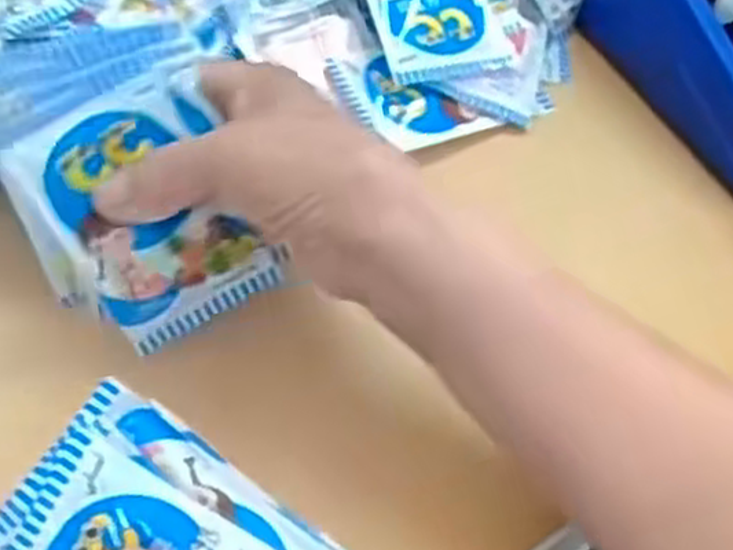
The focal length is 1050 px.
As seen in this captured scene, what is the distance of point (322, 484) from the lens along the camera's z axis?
0.459m

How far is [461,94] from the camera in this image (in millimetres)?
519

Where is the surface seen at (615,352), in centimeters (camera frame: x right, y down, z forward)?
(8.2, 2.6, 34.5)

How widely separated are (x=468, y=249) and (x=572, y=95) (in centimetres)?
21.6

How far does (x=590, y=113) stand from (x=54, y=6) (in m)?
0.265

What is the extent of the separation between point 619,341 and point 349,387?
0.145 m

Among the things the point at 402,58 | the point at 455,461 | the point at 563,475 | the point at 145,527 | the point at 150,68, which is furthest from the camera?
the point at 402,58

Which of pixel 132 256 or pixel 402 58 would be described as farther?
pixel 402 58

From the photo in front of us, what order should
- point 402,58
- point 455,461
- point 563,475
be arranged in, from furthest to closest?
point 402,58, point 455,461, point 563,475

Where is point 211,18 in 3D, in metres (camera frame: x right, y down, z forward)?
(-0.077, -0.127, 0.522)

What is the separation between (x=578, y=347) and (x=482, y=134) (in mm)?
196

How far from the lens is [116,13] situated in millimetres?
481

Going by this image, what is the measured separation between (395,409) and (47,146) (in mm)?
178

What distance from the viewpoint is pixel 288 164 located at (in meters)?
0.362

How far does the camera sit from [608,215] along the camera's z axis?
1.653ft

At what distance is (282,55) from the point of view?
0.524 m

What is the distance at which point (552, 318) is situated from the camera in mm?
351

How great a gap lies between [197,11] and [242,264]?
0.529ft

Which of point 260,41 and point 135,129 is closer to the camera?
point 135,129

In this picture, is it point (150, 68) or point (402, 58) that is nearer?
point (150, 68)

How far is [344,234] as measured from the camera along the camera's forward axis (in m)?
0.365

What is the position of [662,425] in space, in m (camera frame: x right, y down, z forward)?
(0.095, 0.048, 0.334)

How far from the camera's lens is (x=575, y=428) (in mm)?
344
